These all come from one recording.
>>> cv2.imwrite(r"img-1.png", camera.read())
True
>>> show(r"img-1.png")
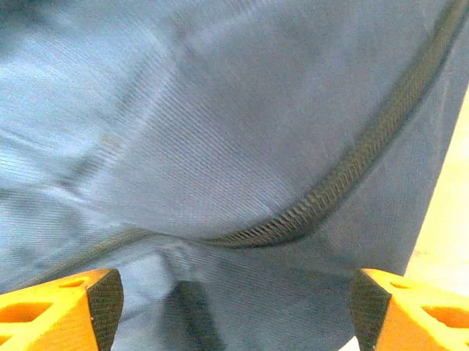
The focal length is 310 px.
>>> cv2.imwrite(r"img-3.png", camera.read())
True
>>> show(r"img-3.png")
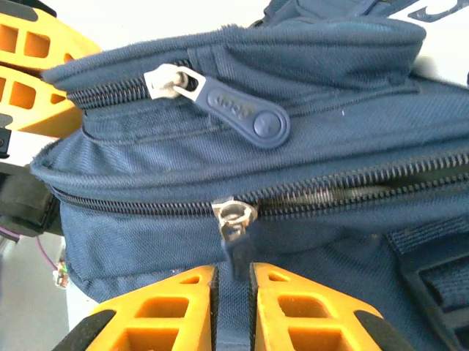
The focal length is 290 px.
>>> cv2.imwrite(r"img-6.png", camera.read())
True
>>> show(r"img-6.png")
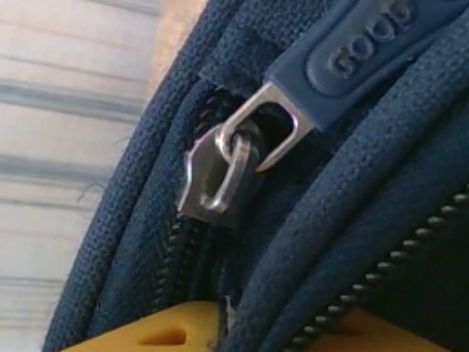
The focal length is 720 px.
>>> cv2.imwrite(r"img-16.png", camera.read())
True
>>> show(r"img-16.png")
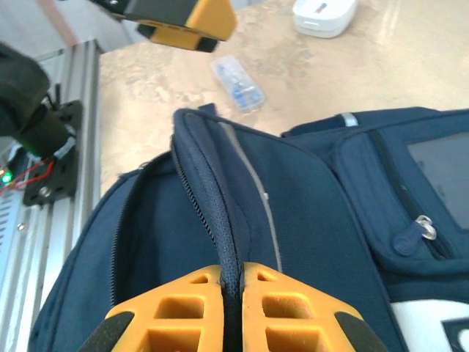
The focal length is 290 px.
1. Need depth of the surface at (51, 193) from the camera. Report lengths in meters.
0.383
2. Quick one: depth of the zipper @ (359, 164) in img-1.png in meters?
0.111
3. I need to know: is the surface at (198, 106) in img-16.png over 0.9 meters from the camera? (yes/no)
No
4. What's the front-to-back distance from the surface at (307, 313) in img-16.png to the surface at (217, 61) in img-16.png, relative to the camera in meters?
0.437
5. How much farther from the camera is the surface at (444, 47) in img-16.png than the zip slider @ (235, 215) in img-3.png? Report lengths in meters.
0.332
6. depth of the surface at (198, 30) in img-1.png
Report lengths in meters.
0.093
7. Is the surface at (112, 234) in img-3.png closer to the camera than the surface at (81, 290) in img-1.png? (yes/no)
No
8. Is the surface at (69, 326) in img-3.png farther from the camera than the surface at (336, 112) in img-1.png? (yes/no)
Yes
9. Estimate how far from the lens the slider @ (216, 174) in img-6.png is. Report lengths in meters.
0.085
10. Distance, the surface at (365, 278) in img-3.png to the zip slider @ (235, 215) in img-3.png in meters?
0.060
